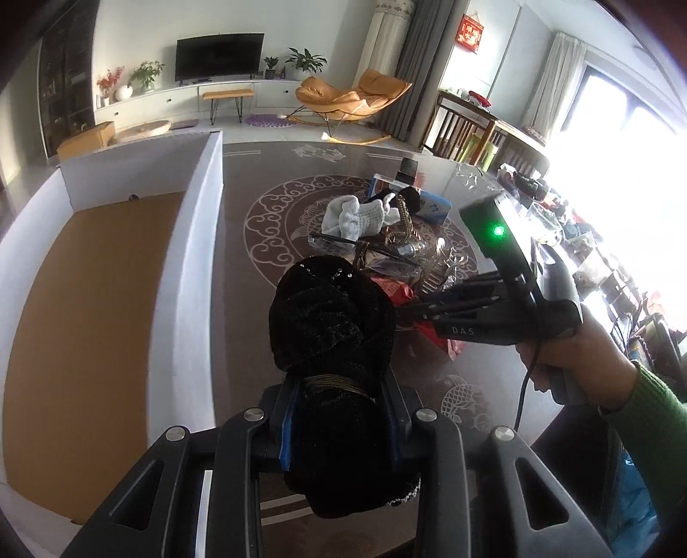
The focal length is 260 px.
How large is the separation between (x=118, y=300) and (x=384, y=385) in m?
0.306

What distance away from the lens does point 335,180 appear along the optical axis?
0.445 meters

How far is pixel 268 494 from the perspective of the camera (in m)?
0.161

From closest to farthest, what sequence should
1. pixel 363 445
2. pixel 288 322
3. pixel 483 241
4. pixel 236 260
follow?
1. pixel 363 445
2. pixel 288 322
3. pixel 483 241
4. pixel 236 260

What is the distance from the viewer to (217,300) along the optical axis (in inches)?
9.91

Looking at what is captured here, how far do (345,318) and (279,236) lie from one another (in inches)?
9.44

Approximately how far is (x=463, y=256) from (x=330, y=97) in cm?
208.9

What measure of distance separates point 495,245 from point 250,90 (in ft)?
9.218

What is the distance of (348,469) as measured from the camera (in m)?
0.079

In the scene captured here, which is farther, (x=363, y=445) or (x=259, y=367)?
(x=259, y=367)

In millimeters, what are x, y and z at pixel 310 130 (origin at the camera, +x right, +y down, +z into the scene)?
(-230, -1508, 2009)

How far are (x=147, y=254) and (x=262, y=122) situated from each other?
2.347 metres

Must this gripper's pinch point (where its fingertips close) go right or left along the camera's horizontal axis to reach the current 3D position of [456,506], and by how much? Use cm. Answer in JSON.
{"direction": "right", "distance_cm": 2.8}

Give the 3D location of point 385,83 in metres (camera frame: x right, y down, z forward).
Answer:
(0.435, -1.917, 1.753)

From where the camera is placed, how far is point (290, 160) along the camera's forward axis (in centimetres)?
47.1

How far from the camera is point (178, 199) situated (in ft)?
1.157

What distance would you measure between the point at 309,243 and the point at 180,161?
0.796 ft

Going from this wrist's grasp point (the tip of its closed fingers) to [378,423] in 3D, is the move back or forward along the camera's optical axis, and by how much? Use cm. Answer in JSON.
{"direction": "back", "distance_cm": 4.1}

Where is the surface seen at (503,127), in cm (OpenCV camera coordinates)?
(140.3, -144.6, 154.7)

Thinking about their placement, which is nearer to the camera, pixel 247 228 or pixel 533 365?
pixel 533 365

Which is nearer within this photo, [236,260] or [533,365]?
[533,365]

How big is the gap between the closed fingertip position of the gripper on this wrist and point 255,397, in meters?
0.110

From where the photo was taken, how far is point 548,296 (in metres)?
0.140

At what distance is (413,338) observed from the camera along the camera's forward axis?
0.271 m

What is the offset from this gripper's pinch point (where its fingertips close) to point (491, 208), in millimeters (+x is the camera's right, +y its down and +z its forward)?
(93, -90, 3)

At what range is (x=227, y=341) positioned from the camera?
0.228m

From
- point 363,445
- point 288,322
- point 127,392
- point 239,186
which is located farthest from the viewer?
point 239,186
